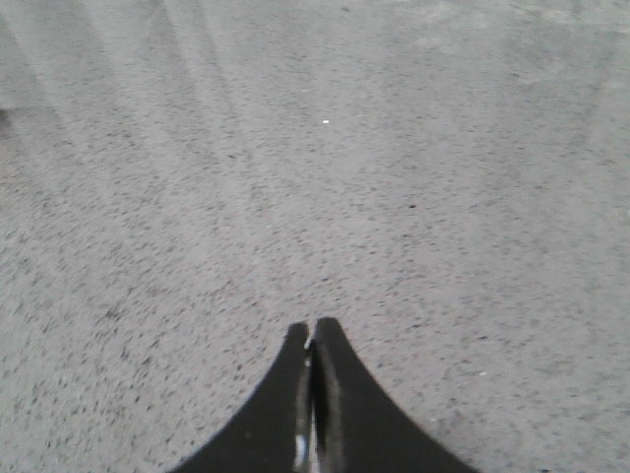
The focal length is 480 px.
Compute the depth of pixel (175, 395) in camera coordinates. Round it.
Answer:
It's roughly 20 centimeters from the lens.
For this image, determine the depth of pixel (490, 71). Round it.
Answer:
Approximately 39 centimeters.
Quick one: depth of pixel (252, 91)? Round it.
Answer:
Roughly 39 centimeters.
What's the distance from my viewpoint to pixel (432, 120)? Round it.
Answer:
That's 34 centimeters.
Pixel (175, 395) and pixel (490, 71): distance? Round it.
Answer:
Close to 33 centimeters.
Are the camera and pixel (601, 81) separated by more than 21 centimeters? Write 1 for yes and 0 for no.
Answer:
1
